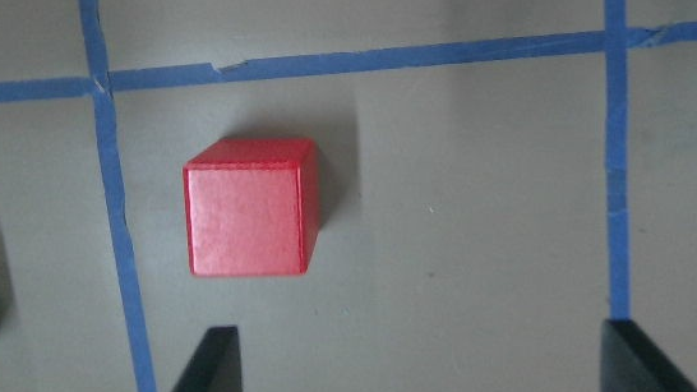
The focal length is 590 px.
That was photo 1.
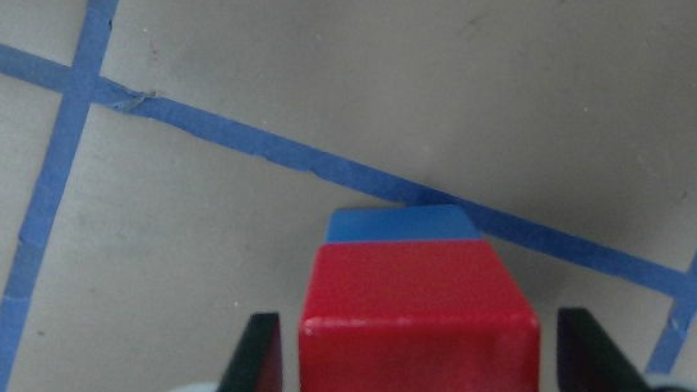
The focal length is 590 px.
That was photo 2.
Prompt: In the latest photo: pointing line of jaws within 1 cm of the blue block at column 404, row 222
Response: No.

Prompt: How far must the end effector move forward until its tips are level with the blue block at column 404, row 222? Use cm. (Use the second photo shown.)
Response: Around 3.9 cm.

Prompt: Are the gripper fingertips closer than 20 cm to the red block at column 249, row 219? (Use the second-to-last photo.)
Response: Yes.

